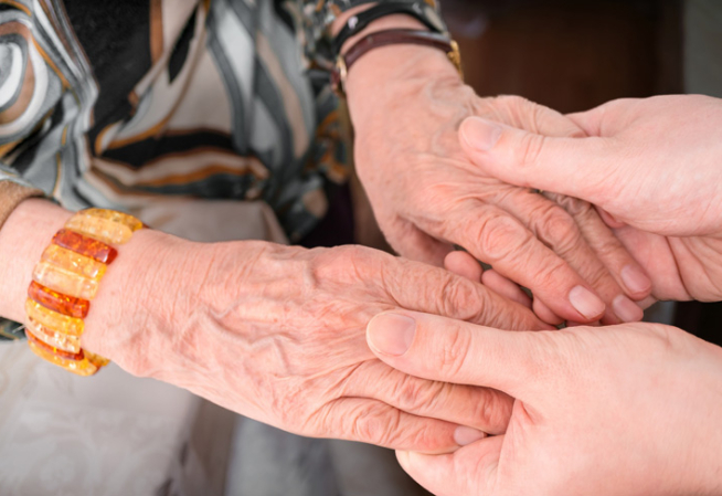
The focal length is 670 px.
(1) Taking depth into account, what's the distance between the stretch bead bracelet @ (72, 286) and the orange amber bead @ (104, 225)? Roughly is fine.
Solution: The distance is about 3 centimeters.
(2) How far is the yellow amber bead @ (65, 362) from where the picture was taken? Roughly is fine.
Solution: 26 centimeters from the camera.
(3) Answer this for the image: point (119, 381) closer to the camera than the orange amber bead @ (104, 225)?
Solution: no
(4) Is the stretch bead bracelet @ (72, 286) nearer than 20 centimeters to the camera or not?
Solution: no
